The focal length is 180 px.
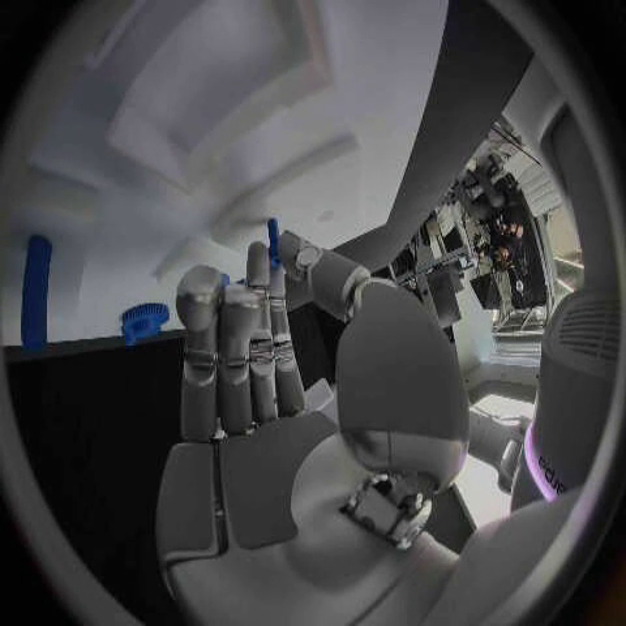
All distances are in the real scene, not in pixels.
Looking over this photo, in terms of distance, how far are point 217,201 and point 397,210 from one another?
0.710 feet

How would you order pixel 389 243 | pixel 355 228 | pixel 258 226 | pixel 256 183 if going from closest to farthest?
pixel 256 183, pixel 258 226, pixel 355 228, pixel 389 243

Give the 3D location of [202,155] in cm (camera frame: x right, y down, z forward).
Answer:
(-4.9, -5.9, 6.0)

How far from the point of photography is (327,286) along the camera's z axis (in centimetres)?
8.5

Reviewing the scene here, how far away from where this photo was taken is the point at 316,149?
8.3cm

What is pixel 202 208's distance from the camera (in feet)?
0.291

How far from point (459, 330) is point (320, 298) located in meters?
3.666

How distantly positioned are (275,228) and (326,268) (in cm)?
5.4

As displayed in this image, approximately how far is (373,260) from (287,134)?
1.358ft

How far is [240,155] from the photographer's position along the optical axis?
71mm

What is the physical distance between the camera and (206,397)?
0.235 ft

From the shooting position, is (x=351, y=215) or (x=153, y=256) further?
(x=351, y=215)

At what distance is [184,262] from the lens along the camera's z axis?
0.122 meters

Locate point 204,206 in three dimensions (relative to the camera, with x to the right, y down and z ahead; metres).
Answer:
(-0.064, -0.052, 0.088)

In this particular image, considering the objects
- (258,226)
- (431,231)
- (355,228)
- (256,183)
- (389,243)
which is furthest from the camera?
(431,231)

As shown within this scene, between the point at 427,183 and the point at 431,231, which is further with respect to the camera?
the point at 431,231

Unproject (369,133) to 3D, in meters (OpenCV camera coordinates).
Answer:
(0.037, -0.087, 0.081)

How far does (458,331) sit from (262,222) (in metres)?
3.678

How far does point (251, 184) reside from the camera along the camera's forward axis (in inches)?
3.56

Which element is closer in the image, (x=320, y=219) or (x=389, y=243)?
(x=320, y=219)

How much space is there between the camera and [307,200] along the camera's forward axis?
0.393 feet

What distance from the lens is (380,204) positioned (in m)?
0.167

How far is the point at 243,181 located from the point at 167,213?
0.048 meters
